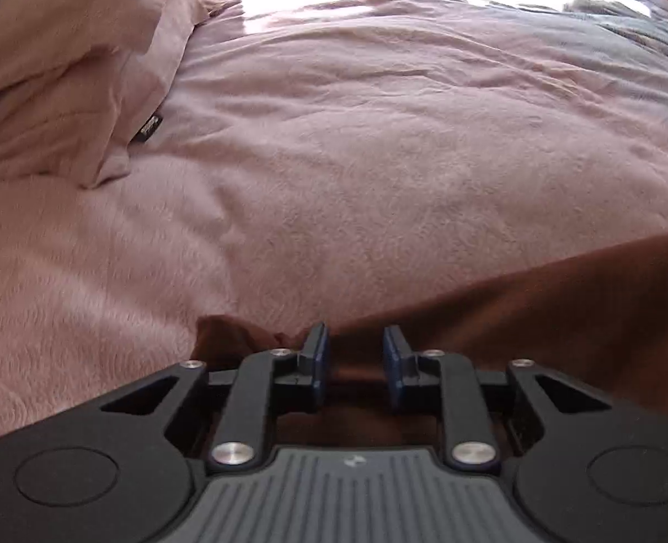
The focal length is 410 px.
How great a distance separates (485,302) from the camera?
15.9 centimetres

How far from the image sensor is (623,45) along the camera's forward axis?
393 millimetres

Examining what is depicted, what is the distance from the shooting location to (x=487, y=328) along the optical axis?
0.507 feet

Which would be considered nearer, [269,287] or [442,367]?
[442,367]

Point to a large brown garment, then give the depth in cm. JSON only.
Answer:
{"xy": [586, 317], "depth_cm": 14.8}

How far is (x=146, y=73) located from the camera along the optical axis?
30.7cm

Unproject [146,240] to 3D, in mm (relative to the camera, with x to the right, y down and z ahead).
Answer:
(-107, -16, 219)

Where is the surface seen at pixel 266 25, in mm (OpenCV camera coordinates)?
(-98, -335, 491)

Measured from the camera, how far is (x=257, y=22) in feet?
1.637

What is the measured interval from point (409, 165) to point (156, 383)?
18.8 centimetres

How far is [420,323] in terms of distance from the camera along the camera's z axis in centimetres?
16.1

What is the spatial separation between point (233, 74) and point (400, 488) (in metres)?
0.403

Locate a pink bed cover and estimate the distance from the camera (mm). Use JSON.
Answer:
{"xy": [365, 161], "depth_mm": 237}

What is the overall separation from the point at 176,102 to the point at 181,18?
0.687ft

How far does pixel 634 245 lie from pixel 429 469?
0.539 feet

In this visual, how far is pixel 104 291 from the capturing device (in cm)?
19.3

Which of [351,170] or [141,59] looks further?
[141,59]

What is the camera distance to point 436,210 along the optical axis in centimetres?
20.8
